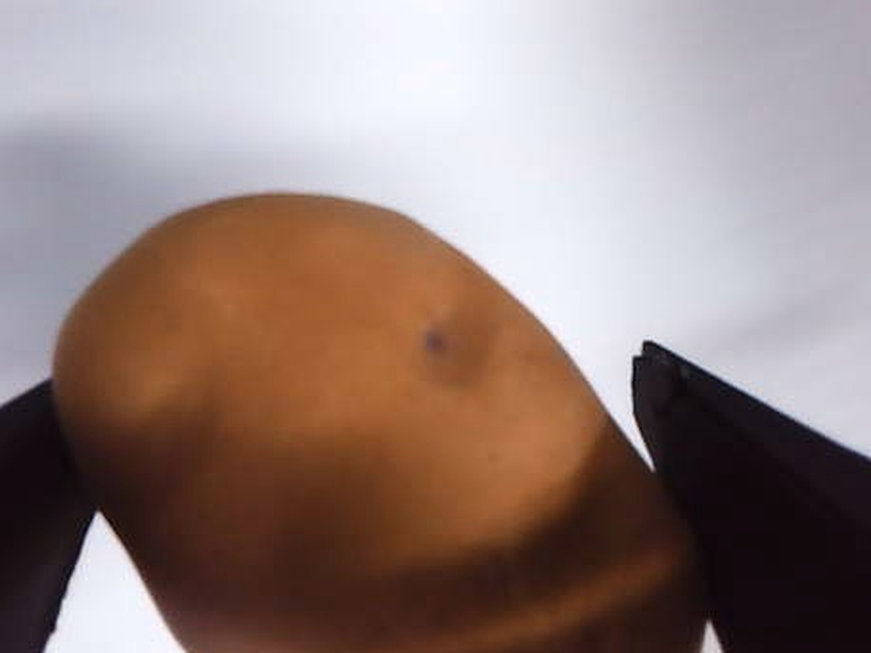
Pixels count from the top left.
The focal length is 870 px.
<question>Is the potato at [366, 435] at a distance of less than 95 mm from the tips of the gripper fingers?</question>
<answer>yep</answer>
